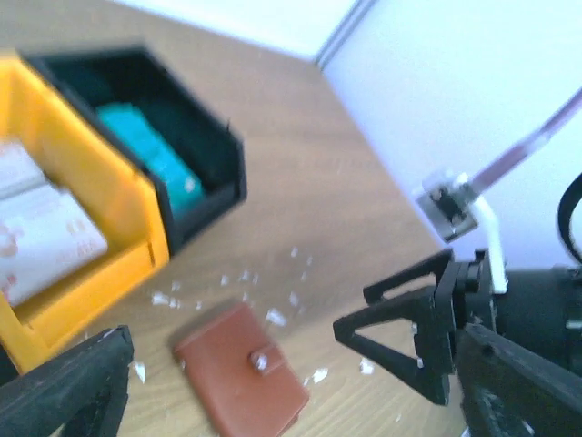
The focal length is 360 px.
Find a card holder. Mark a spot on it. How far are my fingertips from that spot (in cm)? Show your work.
Where the fingertips would meet: at (292, 350), depth: about 9.5 cm
Card holder: at (241, 377), depth: about 28.5 cm
Forward = object depth - fingertip depth = 28.5 - 9.5 = 19.0 cm
Right of the fingertips: about -3.9 cm
Down from the fingertips: about 9.0 cm
Distance = sqrt(forward^2 + right^2 + down^2) = sqrt(19.0^2 + (-3.9)^2 + 9.0^2) = 21.4 cm
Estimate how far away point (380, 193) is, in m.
0.64
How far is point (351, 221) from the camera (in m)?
0.53
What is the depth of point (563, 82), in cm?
54.4
